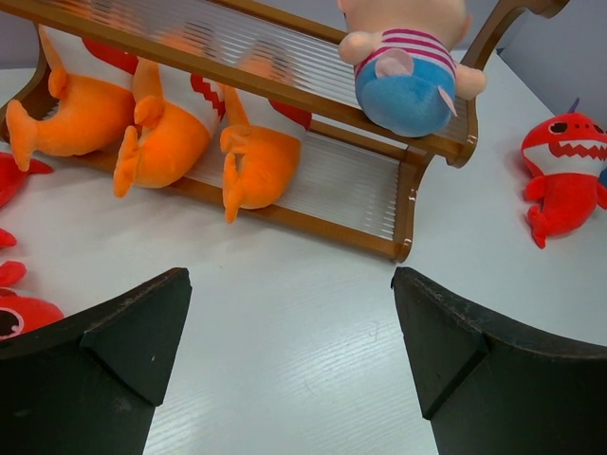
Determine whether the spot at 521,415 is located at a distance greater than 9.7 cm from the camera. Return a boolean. False
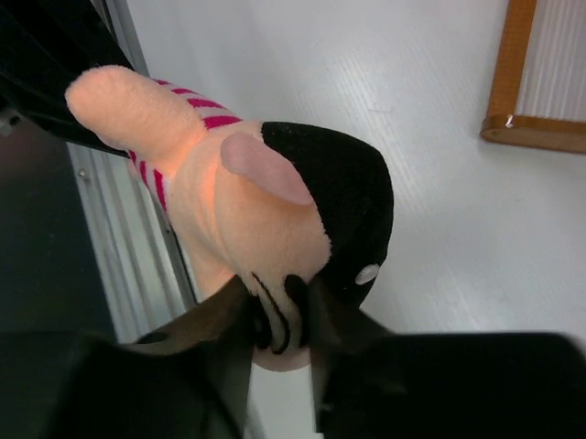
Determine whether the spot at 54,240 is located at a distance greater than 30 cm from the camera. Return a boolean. True
